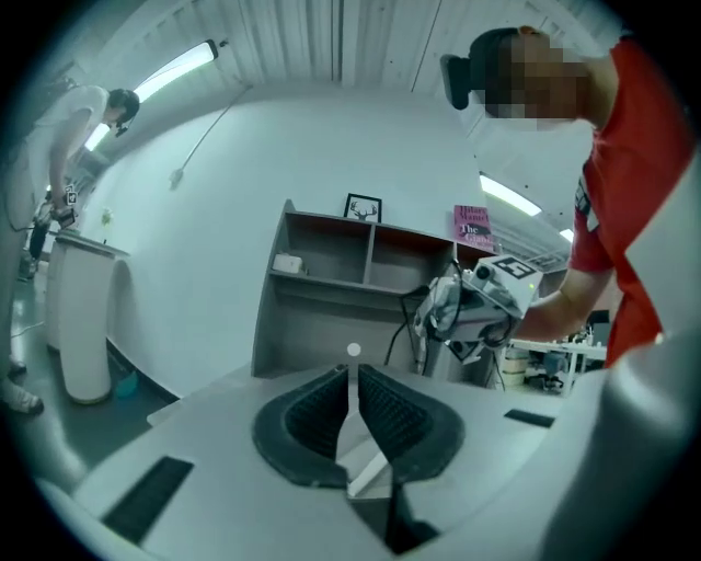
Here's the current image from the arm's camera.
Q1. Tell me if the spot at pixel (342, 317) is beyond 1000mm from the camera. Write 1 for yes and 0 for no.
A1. 0

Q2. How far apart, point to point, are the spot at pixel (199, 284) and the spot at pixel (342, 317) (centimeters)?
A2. About 66.8cm.

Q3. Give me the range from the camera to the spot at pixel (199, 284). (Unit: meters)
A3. About 0.599m.

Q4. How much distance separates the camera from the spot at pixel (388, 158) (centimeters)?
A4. About 75.0cm.

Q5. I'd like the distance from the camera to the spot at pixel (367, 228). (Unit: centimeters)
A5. About 55.4cm.

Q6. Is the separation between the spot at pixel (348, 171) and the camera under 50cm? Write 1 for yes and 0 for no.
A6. 0

